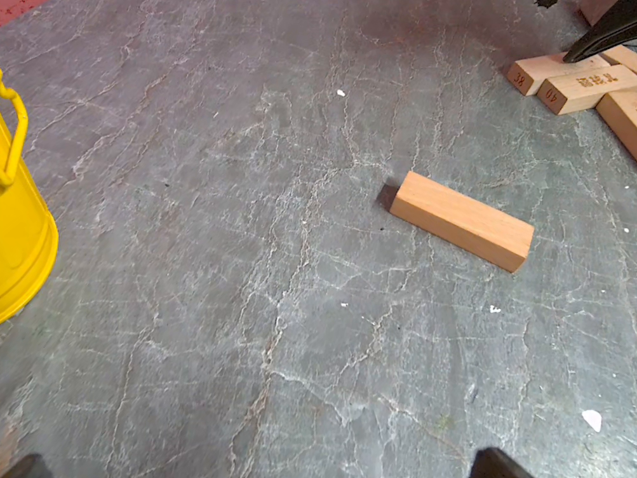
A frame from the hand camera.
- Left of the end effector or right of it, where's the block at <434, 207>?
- Right, I think.
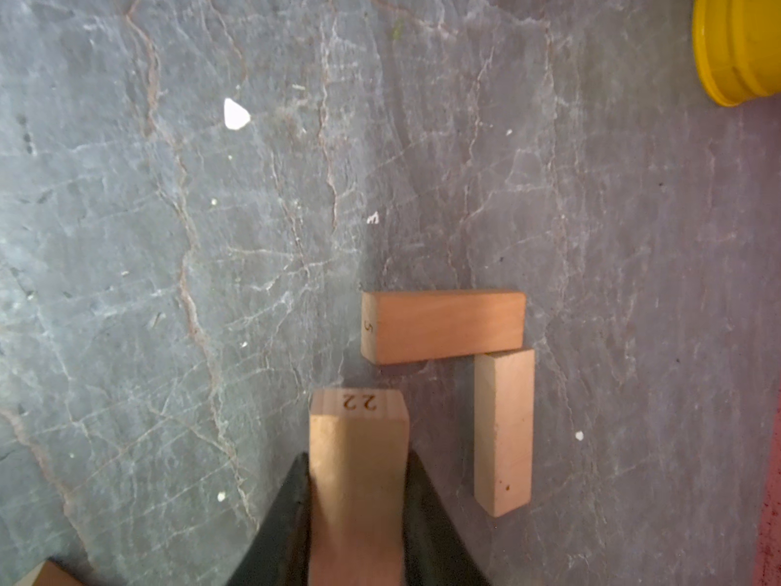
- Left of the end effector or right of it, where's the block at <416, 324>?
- Right, I think.
